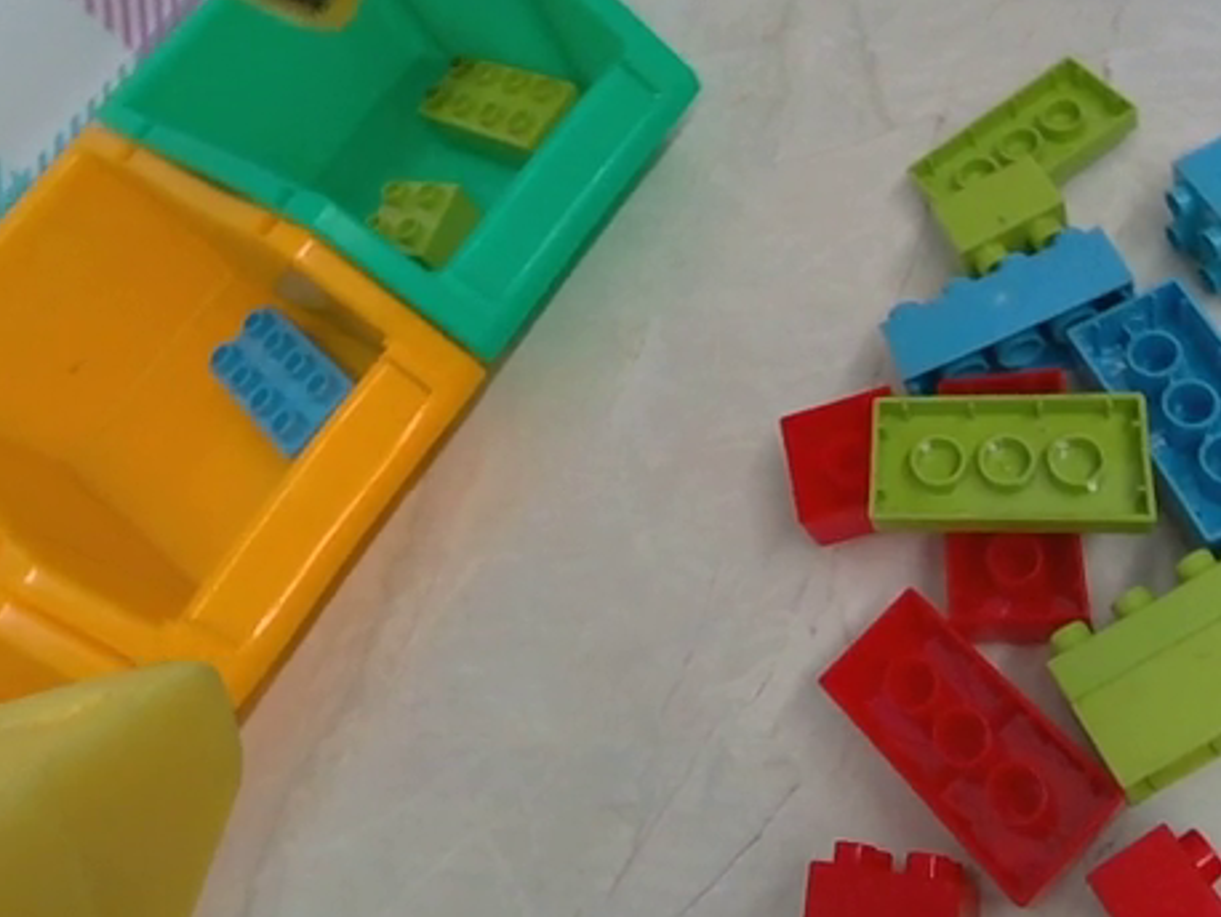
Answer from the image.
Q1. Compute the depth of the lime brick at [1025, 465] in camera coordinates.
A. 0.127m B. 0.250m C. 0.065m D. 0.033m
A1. B

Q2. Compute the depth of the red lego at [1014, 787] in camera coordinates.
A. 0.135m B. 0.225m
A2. B

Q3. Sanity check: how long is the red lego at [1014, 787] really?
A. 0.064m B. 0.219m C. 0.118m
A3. A

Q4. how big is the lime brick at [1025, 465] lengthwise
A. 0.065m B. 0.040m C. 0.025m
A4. A

